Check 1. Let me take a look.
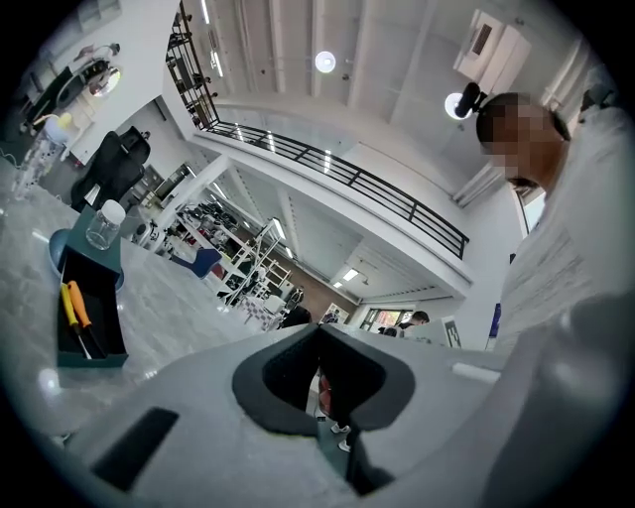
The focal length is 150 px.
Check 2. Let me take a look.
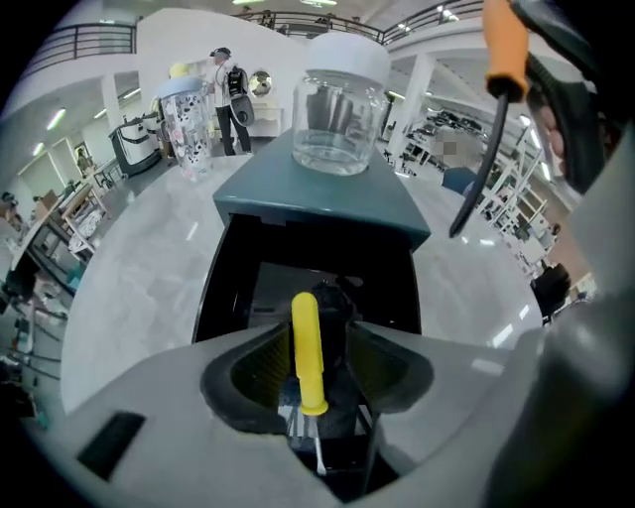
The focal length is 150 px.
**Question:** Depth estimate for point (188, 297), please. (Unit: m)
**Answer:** 0.13 m

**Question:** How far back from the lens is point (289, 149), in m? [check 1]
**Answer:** 3.24 m

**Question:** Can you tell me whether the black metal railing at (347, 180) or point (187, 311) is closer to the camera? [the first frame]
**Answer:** Point (187, 311)

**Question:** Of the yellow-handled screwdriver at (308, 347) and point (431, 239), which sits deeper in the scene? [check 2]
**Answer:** Point (431, 239)

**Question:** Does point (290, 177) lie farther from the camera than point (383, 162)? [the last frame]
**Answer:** No

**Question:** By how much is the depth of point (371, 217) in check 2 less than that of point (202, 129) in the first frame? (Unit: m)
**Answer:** 3.42 m

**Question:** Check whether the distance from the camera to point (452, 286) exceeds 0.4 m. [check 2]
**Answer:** No

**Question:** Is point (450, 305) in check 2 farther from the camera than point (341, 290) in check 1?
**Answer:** No

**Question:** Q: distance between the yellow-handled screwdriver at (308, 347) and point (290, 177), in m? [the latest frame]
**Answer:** 0.12 m

